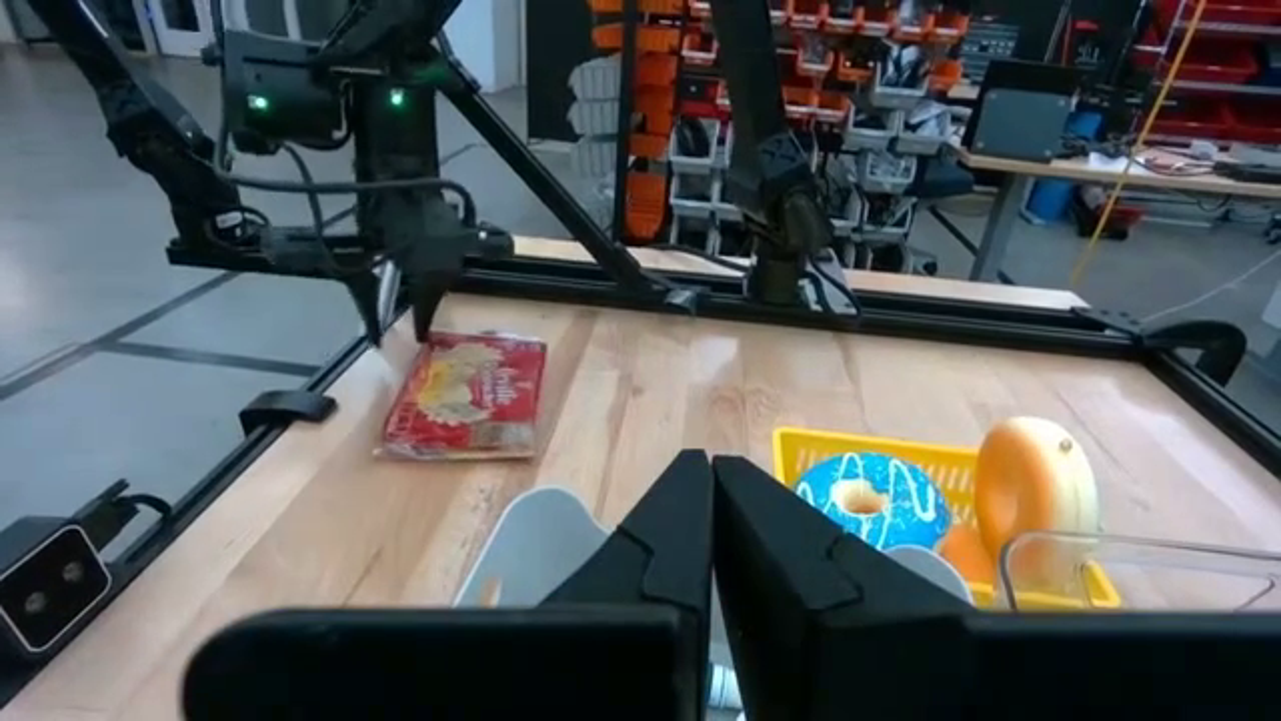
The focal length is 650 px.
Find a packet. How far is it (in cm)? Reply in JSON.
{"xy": [465, 391], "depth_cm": 47.4}
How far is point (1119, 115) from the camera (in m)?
2.46
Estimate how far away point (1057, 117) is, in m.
1.84
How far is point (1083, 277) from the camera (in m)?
3.08
